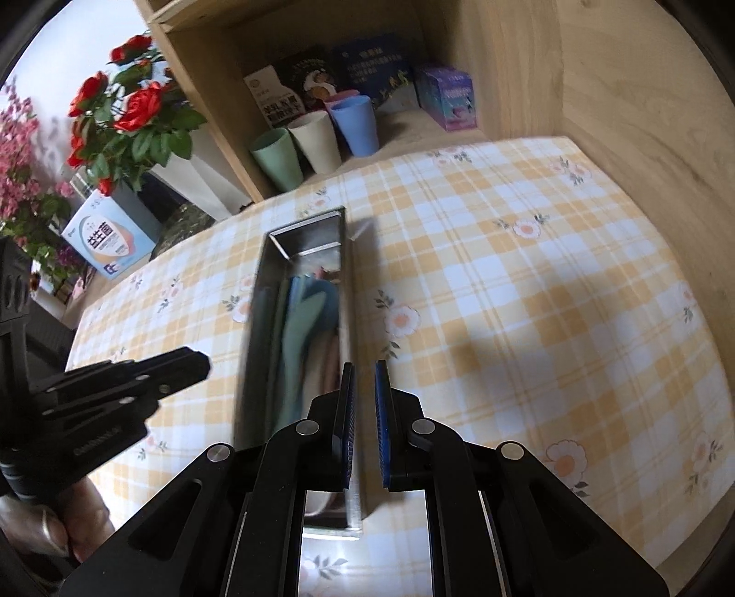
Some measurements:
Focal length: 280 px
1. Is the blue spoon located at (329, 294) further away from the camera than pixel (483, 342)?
Yep.
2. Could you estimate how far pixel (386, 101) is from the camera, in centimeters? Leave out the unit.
53
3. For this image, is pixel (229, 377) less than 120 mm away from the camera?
Nope.
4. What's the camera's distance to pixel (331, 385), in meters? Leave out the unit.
0.20
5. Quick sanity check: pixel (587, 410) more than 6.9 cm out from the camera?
Yep.
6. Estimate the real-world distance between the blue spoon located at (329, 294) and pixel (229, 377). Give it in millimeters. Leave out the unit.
134
